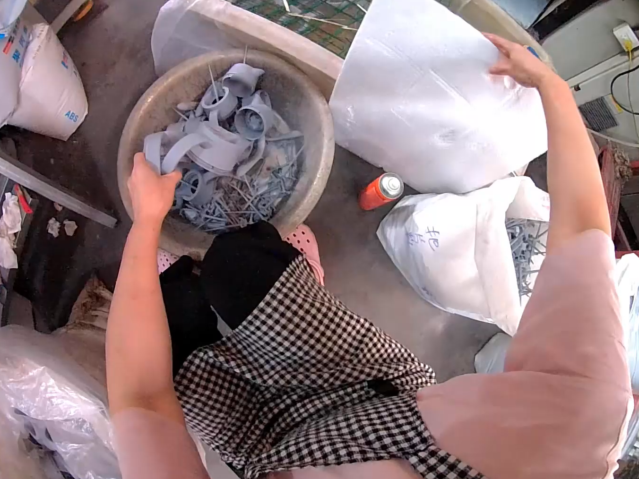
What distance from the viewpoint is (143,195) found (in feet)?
1.059

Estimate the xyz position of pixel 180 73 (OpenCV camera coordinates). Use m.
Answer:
(-0.385, -0.453, 0.634)

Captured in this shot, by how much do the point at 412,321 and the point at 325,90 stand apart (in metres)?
0.730

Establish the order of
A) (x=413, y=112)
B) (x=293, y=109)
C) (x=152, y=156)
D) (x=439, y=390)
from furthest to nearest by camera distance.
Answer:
(x=293, y=109), (x=413, y=112), (x=152, y=156), (x=439, y=390)

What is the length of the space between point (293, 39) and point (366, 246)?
0.610 m

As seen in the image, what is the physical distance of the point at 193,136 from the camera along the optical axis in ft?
1.259

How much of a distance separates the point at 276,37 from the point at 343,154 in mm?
396

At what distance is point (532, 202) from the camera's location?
443 millimetres

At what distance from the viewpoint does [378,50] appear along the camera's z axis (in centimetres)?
45.0

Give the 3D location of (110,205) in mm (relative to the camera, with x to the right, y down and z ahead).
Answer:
(-704, -118, 787)

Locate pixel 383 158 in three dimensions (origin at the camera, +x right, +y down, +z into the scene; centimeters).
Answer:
(17.8, -22.9, 78.3)

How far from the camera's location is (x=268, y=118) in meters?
0.686

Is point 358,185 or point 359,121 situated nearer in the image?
point 359,121

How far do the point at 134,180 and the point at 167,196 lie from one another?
0.056 meters

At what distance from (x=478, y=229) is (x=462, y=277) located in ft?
0.381

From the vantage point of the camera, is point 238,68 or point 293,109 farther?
point 293,109

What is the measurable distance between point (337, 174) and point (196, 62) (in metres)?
0.532

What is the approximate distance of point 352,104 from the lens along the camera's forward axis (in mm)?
631

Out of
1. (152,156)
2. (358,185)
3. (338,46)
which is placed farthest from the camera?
(358,185)

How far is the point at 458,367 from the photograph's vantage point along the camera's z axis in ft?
2.933

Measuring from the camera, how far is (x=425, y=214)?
62.2 cm

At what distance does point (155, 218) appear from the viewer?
0.327 meters
